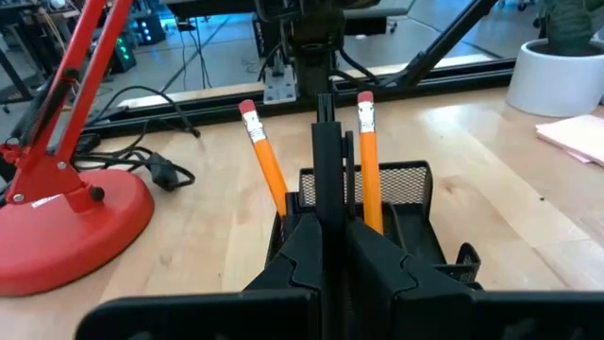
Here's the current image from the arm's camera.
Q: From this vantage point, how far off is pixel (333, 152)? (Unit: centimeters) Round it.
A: 10 cm
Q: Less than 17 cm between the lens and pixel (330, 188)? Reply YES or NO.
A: YES
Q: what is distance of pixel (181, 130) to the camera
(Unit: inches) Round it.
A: 18 in
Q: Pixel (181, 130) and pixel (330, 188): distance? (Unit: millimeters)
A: 410 mm
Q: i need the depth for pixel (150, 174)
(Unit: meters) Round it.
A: 0.37 m
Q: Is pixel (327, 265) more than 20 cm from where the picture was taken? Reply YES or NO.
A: NO
